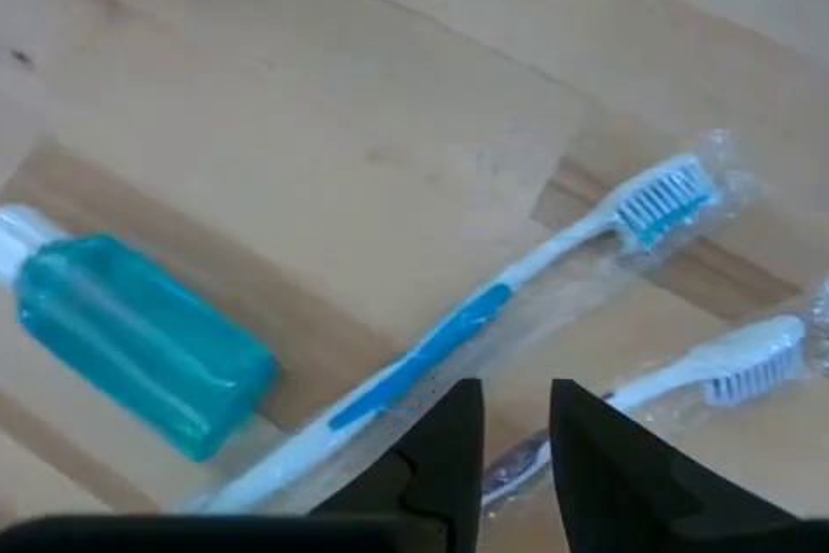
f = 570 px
<question>What is the forward (approach-axis) distance from the jaw tips to the small blue bottle at [134, 329]? (Unit: cm) Leave out the unit.</question>
<answer>4.2</answer>
<question>Right or left: which way to slide the gripper toward the small blue bottle at [134, 329]?</question>
<answer>left</answer>
